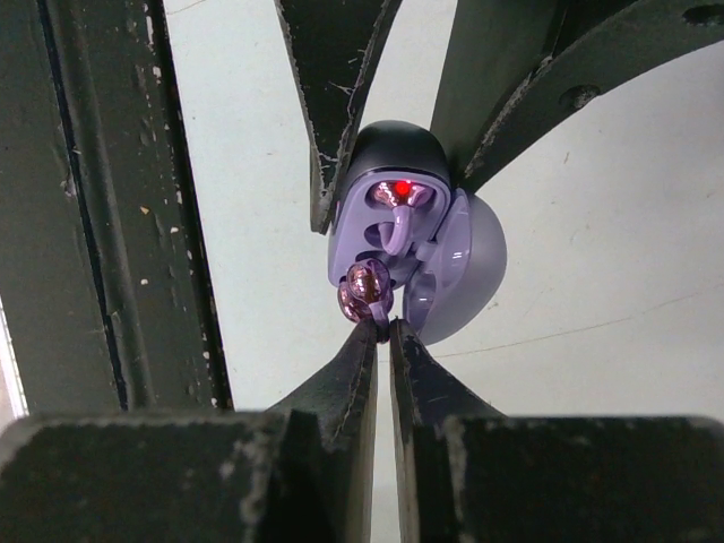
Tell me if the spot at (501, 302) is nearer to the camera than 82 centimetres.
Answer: yes
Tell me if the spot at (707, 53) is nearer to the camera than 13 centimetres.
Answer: no
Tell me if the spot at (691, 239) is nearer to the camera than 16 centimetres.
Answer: no
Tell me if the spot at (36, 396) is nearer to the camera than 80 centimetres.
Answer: yes
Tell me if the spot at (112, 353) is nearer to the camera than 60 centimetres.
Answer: yes
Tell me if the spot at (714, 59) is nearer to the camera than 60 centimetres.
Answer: yes
